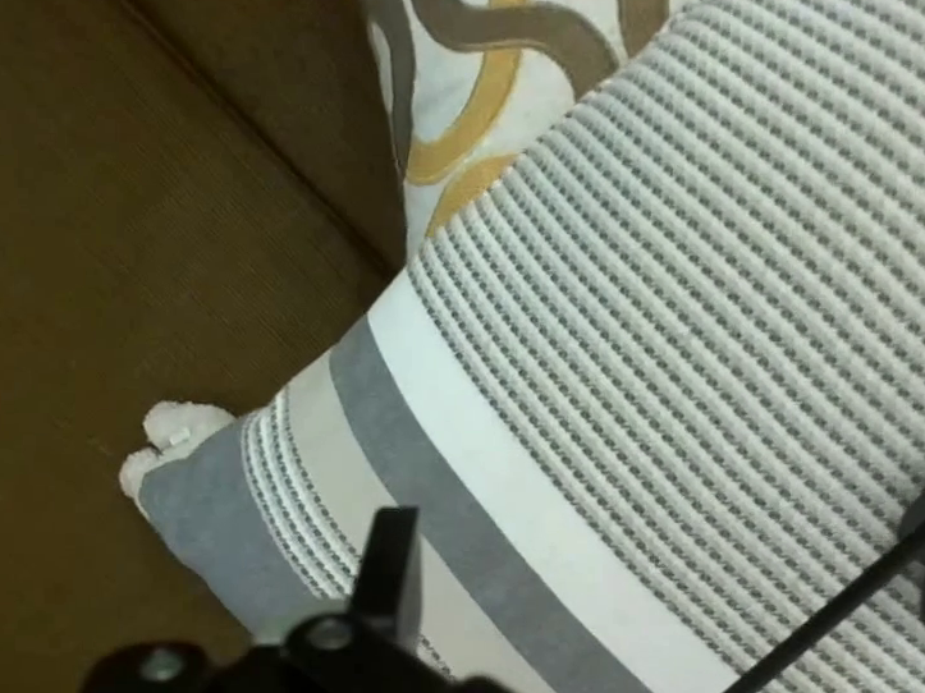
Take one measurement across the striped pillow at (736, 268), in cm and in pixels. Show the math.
Actual size ≈ 17.7 cm
Opposite edges: (598, 88), (912, 498)
Size in the image = √((912 − 598)² + (498 − 88)²) = 516 px
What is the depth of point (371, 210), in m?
0.71
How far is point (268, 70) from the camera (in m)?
0.67
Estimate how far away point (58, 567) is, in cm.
81.6
